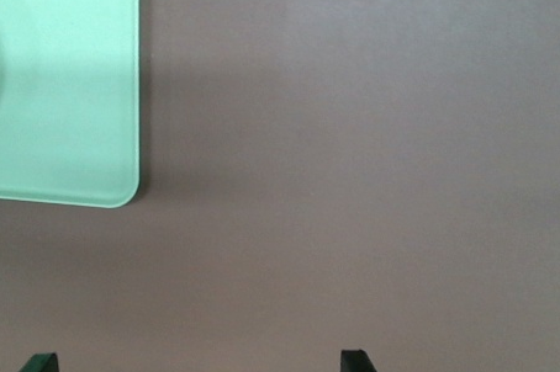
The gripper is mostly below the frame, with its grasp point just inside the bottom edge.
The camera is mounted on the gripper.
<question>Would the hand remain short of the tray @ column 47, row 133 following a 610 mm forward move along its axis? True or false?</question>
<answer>false</answer>
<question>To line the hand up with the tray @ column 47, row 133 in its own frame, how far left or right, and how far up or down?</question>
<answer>182 mm left / 75 mm up</answer>
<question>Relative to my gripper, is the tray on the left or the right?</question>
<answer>Left!</answer>
